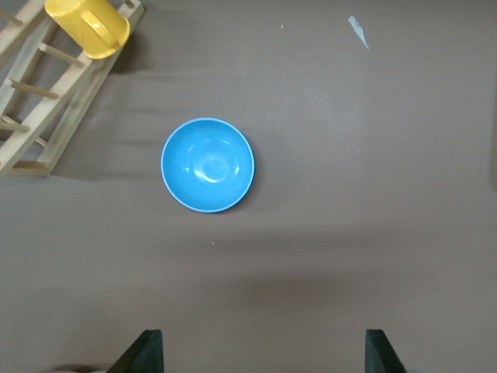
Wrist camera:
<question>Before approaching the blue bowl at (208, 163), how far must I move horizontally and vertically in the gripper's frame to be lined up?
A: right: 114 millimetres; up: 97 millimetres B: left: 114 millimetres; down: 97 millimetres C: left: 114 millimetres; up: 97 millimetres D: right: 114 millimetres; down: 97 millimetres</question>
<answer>C</answer>
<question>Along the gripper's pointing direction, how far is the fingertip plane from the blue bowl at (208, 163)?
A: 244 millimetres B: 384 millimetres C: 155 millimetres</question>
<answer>B</answer>
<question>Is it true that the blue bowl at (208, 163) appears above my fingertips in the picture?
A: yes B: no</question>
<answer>A</answer>
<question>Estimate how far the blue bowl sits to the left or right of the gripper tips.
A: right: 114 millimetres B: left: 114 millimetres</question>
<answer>B</answer>
